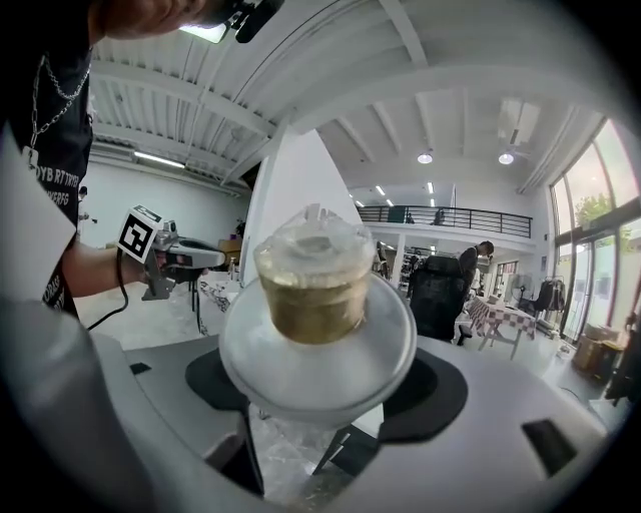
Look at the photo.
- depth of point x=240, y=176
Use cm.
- About 320.8 cm
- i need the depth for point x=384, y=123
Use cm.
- About 440.7 cm
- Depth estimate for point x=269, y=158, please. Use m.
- About 1.566 m
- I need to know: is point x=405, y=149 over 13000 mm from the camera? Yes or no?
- No
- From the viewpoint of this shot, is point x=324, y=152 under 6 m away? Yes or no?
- Yes
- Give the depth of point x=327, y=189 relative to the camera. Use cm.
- About 329.1 cm
